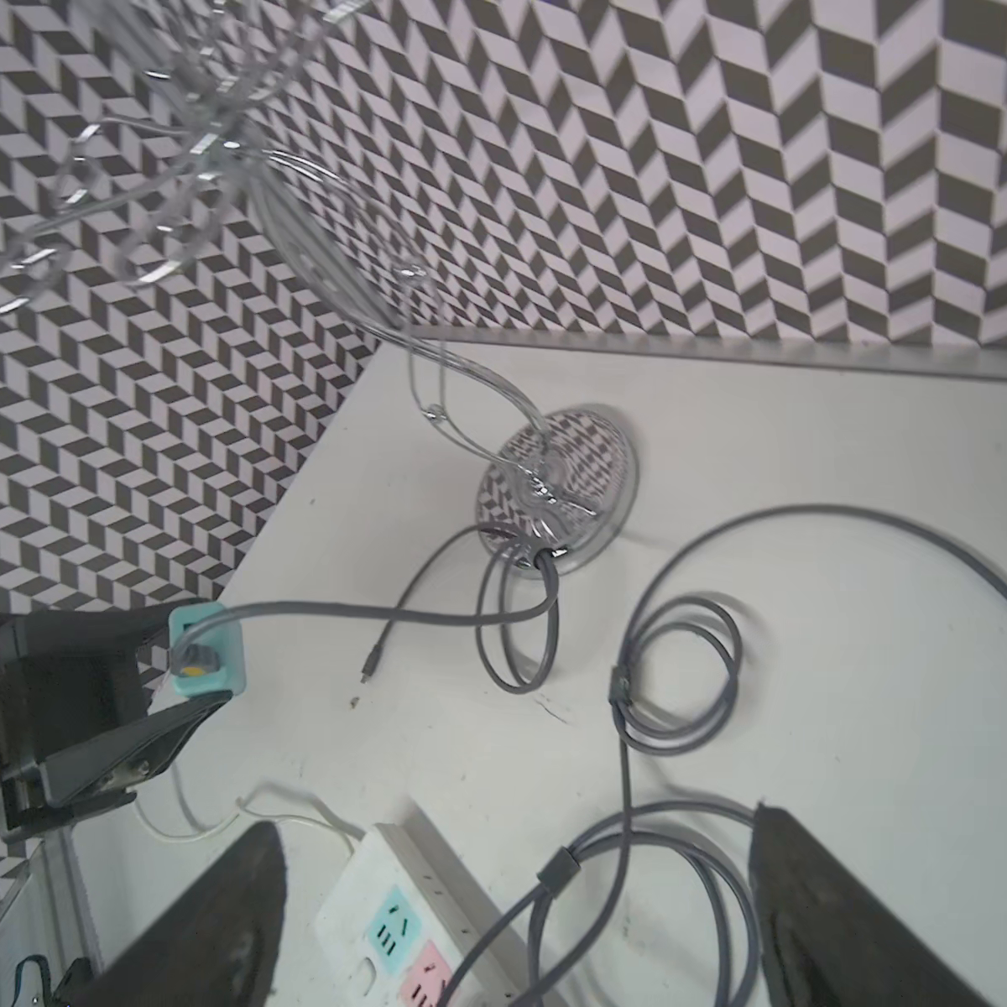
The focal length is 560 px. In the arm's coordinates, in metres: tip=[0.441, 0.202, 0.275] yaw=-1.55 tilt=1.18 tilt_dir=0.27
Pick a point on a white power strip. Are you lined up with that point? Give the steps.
White power strip: at (395, 931)
Going straight down, the gripper lands at: (746, 934)
Error right in the image: about -0.199 m
Error up in the image: about 0.003 m
Image right, in the arm's axes = (cos(yaw), sin(yaw)) = (cos(-1.55), sin(-1.55)) = (0.021, -1.000)
Image up, in the arm's axes = (-sin(yaw), cos(yaw)) = (1.000, 0.021)
Move = error right * image right + error up * image up = -0.199 * (0.021, -1.000) + 0.003 * (1.000, 0.021) = (-0.001, 0.199) m
Target = tip + move = (0.441, 0.202) + (-0.001, 0.199) = (0.440, 0.401) m
Length of the move = sqrt((-0.001)^2 + 0.199^2) = 0.199 m
Lined up (within 0.02 m)? 0.199 >= 0.02, so no
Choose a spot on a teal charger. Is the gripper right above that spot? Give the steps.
Teal charger: at (221, 680)
Going straight down, the gripper lands at: (746, 934)
Error right in the image: about -0.191 m
Error up in the image: about 0.092 m
Image right, in the arm's axes = (cos(yaw), sin(yaw)) = (cos(-1.55), sin(-1.55)) = (0.021, -1.000)
Image up, in the arm's axes = (-sin(yaw), cos(yaw)) = (1.000, 0.021)
Move = error right * image right + error up * image up = -0.191 * (0.021, -1.000) + 0.092 * (1.000, 0.021) = (0.088, 0.193) m
Target = tip + move = (0.441, 0.202) + (0.088, 0.193) = (0.529, 0.395) m
Length of the move = sqrt(0.088^2 + 0.193^2) = 0.212 m
Lined up (within 0.02 m)? 0.212 >= 0.02, so no
